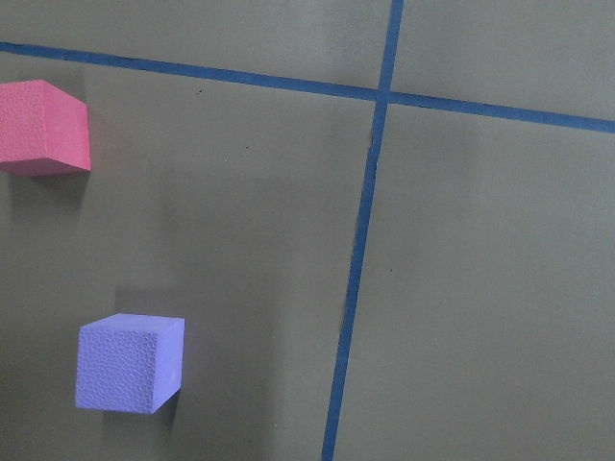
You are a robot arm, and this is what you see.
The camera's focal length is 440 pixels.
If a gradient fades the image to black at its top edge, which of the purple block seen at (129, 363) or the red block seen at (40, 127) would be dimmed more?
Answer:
the red block
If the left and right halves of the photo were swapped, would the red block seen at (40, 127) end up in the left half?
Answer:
no
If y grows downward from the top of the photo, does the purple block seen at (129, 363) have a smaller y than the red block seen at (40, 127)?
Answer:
no
